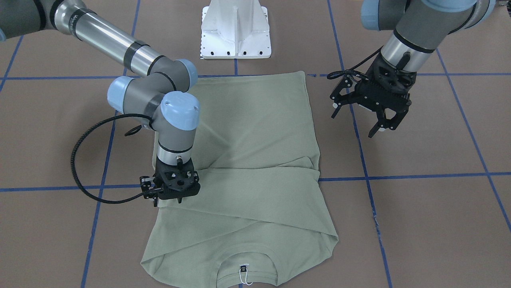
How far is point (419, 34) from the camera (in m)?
0.429
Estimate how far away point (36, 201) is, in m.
0.783
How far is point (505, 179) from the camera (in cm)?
88.0
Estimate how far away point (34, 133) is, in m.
0.872
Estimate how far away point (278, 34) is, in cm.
108.7
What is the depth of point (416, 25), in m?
0.425
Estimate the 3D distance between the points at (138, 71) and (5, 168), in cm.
53.8
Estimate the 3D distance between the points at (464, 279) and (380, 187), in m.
0.315
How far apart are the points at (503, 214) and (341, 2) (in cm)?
97.3
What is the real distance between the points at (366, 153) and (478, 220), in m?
0.366
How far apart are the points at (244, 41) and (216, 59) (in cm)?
12.8
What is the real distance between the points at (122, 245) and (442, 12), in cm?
85.9
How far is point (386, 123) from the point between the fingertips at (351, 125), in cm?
7.5
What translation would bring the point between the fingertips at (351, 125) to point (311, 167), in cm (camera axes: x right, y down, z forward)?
-4.9, 11.1, 21.1
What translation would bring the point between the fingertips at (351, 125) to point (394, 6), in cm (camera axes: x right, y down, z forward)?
5.3, -22.4, -9.0
